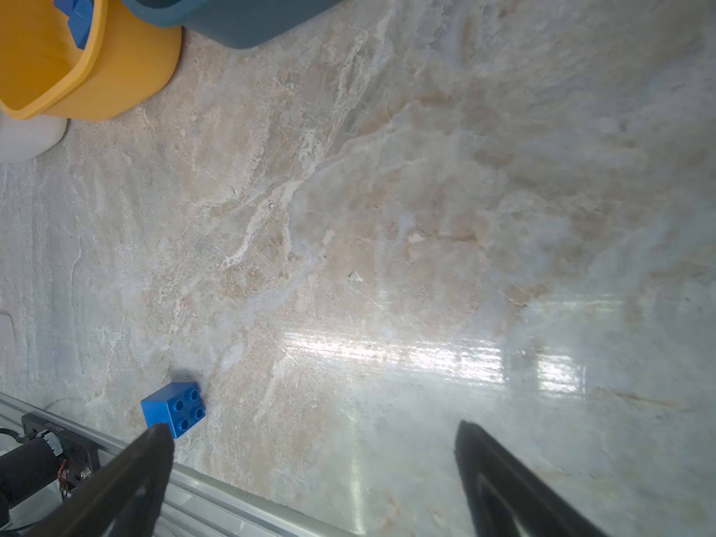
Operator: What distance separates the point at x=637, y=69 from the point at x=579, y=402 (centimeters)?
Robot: about 13.8 centimeters
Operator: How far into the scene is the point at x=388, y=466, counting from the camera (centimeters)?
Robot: about 20.5 centimeters
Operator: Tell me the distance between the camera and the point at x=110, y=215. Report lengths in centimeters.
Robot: about 26.2 centimeters
